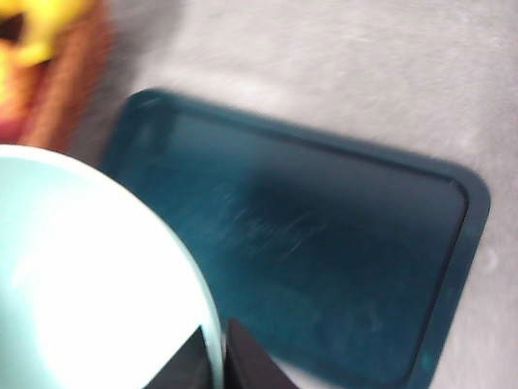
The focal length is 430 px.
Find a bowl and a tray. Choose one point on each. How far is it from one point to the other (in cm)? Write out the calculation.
Bowl: pixel (37, 309), depth ≈ 17.1 cm
Tray: pixel (305, 242), depth ≈ 29.4 cm
Difference across the image ≈ 13.3 cm
Depth difference = 29.4 - 17.1 = 12.3 cm
Straight-line distance = √(difference across the image² + depth difference²) = √(13.3² + 12.3²) = 18.1 cm
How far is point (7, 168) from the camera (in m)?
0.129
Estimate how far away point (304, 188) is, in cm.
30.0
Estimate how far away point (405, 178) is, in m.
0.284
